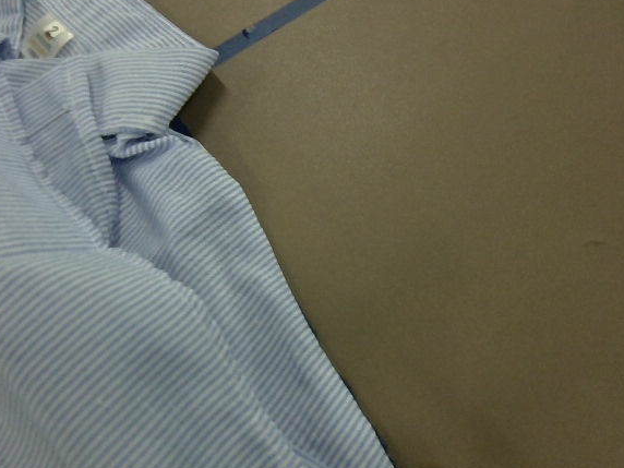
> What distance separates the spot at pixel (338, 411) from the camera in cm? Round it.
Approximately 16cm
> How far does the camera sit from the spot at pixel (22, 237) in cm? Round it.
Approximately 17cm
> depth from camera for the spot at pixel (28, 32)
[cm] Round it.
Approximately 25cm
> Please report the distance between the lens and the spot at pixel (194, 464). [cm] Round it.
Approximately 15cm
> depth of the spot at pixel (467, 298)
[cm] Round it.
Approximately 18cm
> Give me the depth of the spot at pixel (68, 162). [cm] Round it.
Approximately 21cm
